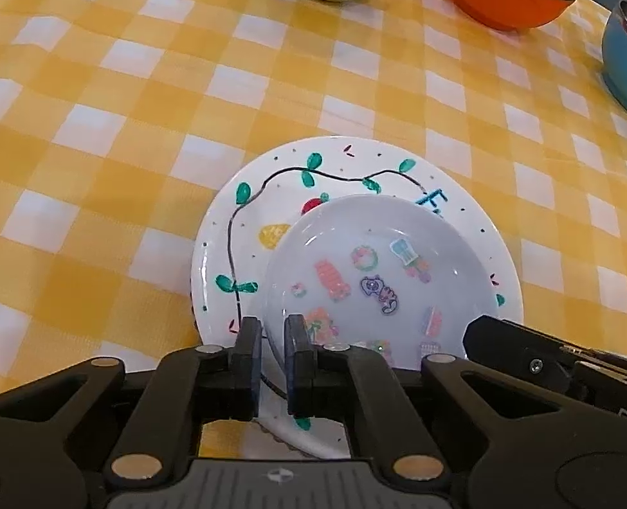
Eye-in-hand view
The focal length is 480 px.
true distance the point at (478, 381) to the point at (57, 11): 286mm
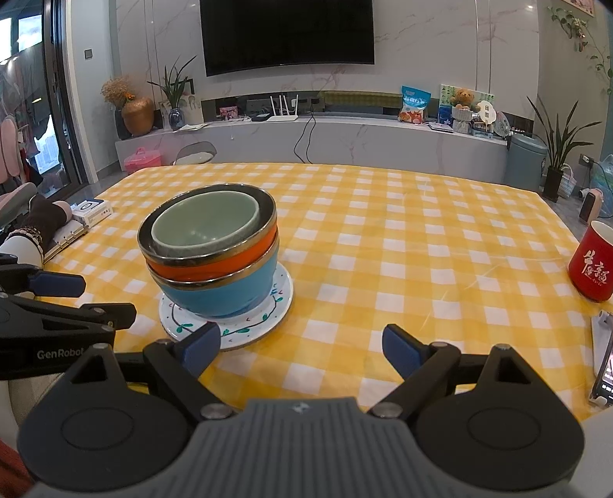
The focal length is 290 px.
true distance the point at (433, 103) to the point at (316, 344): 1823mm
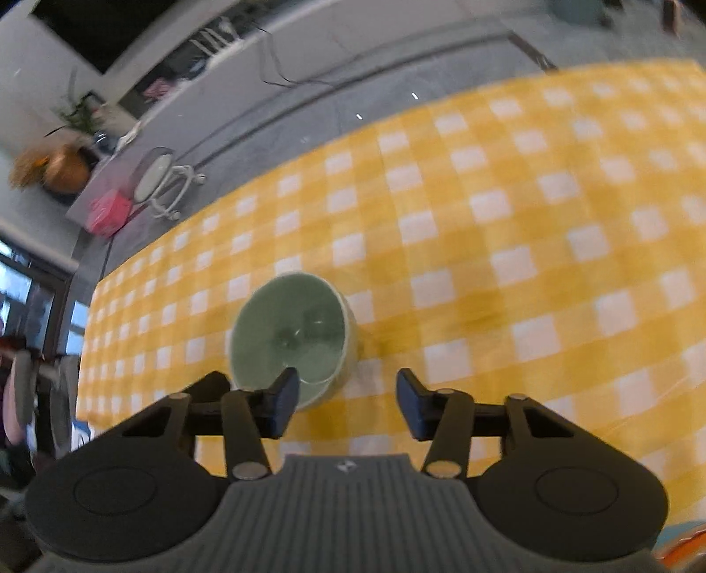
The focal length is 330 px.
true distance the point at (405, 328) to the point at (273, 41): 1319mm
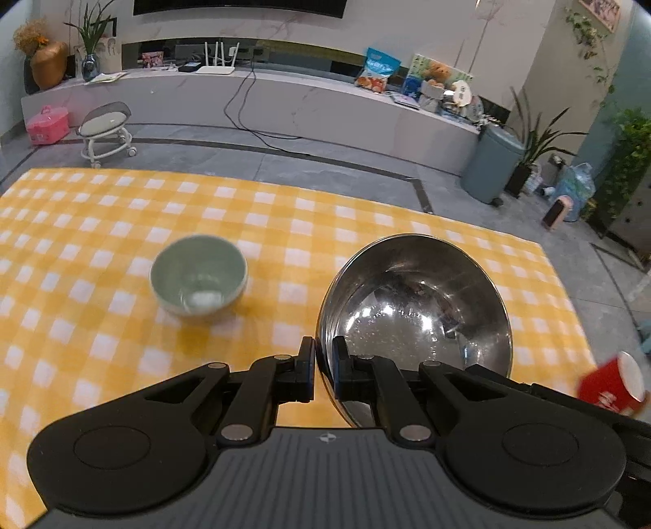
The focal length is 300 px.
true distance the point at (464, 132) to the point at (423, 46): 519mm
